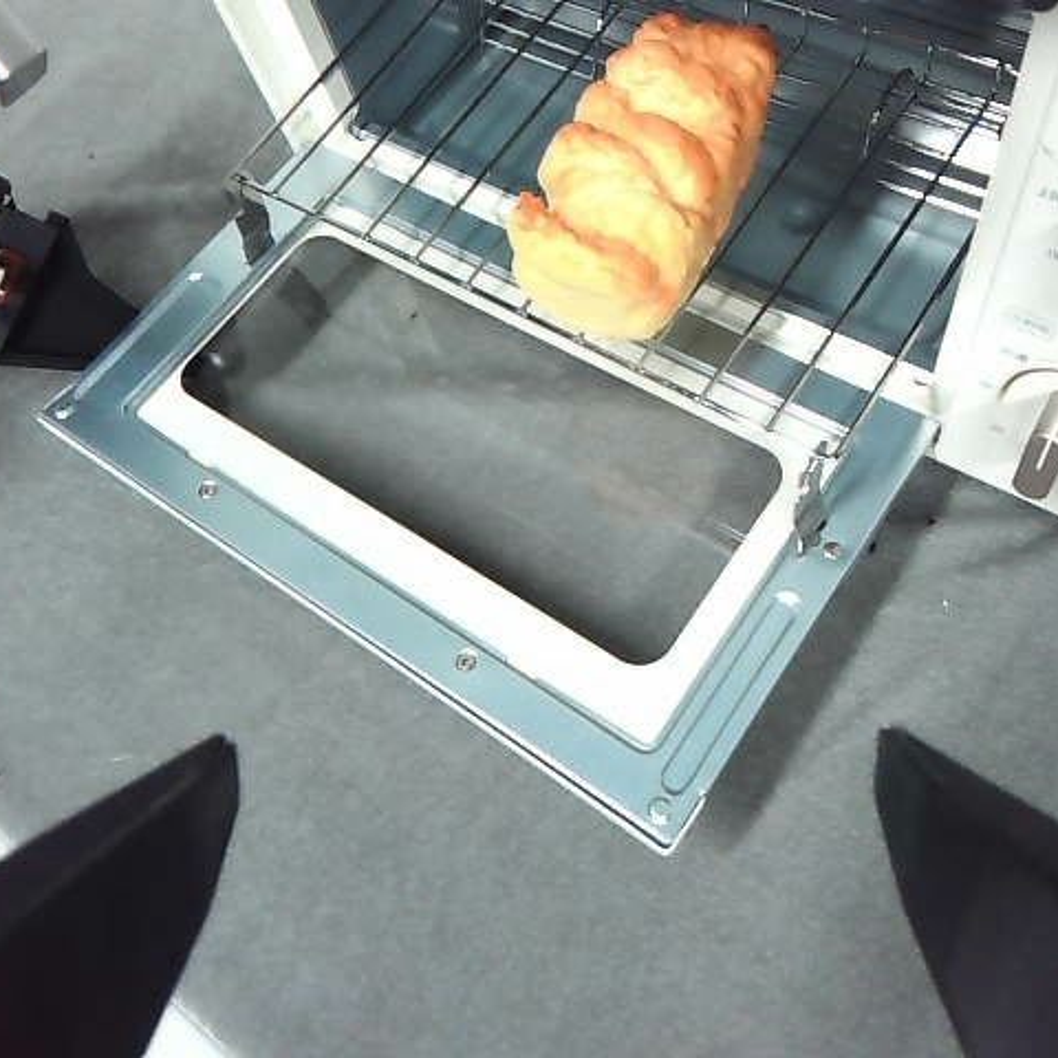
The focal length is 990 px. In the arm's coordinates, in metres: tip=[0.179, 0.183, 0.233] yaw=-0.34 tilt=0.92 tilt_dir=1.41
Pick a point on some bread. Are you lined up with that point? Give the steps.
Bread: pixel (642, 177)
Spot straight below the gripper: (709, 967)
Offset right in the image ≈ 0.005 m (as if seen from straight overhead; perspective puts the point's pixel left of the landing spot)
Offset up in the image ≈ 0.196 m
Image right, in the arm's axes = (cos(yaw), sin(yaw)) = (cos(-0.34), sin(-0.34)) = (0.943, -0.333)
Image up, in the arm's axes = (-sin(yaw), cos(yaw)) = (0.333, 0.943)
Move = offset right · image right + offset up · image up = 0.005 · (0.943, -0.333) + 0.196 · (0.333, 0.943) = (0.070, 0.183) m
Goal = tip + move = (0.179, 0.183) + (0.070, 0.183) = (0.249, 0.366) m
Length of the move = √(0.070² + 0.183²) = 0.196 m
Lined up (within 0.02 m)? 0.196 ≥ 0.02, so no
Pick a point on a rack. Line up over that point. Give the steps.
Rack: pixel (433, 109)
Spot straight below the gripper: (709, 967)
Offset right in the image ≈ -0.090 m
Offset up in the image ≈ 0.335 m
Image right, in the arm's axes = (cos(yaw), sin(yaw)) = (cos(-0.34), sin(-0.34)) = (0.943, -0.333)
Image up, in the arm's axes = (-sin(yaw), cos(yaw)) = (0.333, 0.943)
Move = offset right · image right + offset up · image up = -0.090 · (0.943, -0.333) + 0.335 · (0.333, 0.943) = (0.027, 0.346) m
Goal = tip + move = (0.179, 0.183) + (0.027, 0.346) = (0.206, 0.529) m
Length of the move = √(0.027² + 0.346²) = 0.347 m
Lined up to begin with (within 0.02 m)? 0.347 ≥ 0.02, so no
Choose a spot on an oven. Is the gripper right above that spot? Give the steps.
Oven: pixel (975, 265)
Spot straight below the gripper: (709, 967)
Offset right in the image ≈ 0.088 m
Offset up in the image ≈ 0.151 m
Image right, in the arm's axes = (cos(yaw), sin(yaw)) = (cos(-0.34), sin(-0.34)) = (0.943, -0.333)
Image up, in the arm's axes = (-sin(yaw), cos(yaw)) = (0.333, 0.943)
Move = offset right · image right + offset up · image up = 0.088 · (0.943, -0.333) + 0.151 · (0.333, 0.943) = (0.133, 0.113) m
Goal = tip + move = (0.179, 0.183) + (0.133, 0.113) = (0.312, 0.296) m
Length of the move = √(0.133² + 0.113²) = 0.175 m
Lined up (within 0.02 m)? 0.175 ≥ 0.02, so no
